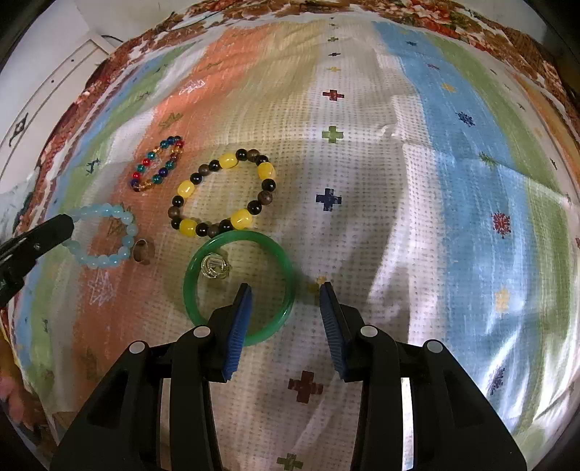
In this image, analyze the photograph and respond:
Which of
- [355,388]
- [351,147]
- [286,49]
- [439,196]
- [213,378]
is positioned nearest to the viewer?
[213,378]

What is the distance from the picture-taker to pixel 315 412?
3.77 inches

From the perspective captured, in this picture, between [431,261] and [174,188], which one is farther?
[174,188]

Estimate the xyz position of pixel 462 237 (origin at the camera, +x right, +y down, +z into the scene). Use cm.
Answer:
(11.6, 0.0, 11.7)

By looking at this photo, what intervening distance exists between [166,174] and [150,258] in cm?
8.2

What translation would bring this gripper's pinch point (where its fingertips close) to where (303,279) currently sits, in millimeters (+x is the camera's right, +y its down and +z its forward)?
(7, -12, -3)

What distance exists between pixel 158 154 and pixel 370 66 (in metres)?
0.256

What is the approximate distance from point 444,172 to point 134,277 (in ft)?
0.836

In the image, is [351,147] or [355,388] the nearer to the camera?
[355,388]

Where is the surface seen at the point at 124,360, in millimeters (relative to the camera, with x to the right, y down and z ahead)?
(-59, 44, 54)

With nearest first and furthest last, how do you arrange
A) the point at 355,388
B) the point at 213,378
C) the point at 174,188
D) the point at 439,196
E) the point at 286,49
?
the point at 213,378 < the point at 355,388 < the point at 439,196 < the point at 174,188 < the point at 286,49

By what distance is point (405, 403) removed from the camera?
0.087m

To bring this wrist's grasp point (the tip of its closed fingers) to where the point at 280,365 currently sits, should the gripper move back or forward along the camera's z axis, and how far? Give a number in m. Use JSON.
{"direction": "back", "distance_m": 0.018}

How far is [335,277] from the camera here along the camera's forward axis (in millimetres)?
123

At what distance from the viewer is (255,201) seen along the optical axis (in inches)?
5.65

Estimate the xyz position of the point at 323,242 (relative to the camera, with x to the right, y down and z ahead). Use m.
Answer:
(0.020, 0.003, 0.131)

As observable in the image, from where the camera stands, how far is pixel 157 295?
0.138 m

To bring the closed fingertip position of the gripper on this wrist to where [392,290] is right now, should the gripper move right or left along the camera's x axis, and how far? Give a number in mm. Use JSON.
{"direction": "right", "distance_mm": 57}

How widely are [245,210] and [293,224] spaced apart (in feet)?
0.107

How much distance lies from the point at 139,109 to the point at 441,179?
0.404m

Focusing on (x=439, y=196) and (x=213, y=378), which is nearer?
(x=213, y=378)

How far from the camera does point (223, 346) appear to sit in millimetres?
72

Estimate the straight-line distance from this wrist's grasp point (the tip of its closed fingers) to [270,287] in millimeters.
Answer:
14

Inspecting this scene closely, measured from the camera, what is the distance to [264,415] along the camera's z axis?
0.100 metres

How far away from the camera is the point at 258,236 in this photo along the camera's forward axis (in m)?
0.138

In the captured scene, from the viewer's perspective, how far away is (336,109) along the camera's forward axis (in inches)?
6.62

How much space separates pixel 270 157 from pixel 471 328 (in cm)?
18.6
